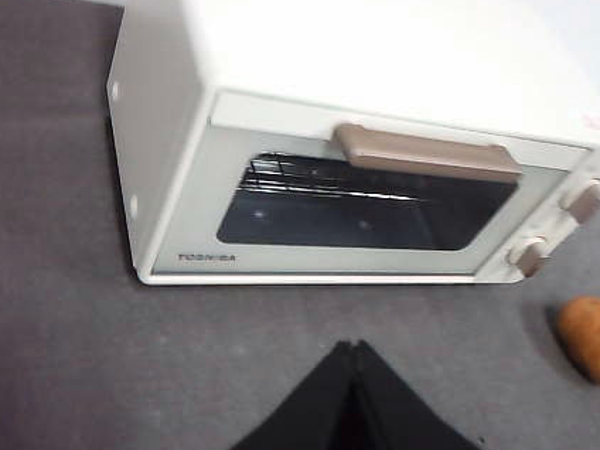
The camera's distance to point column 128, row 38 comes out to 50 cm.
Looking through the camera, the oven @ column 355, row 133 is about 37 cm away.
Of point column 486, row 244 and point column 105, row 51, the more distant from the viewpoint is point column 105, row 51.
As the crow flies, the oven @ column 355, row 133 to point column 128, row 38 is 22 cm.
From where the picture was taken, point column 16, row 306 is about 43 cm away.
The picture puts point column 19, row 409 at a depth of 39 cm.
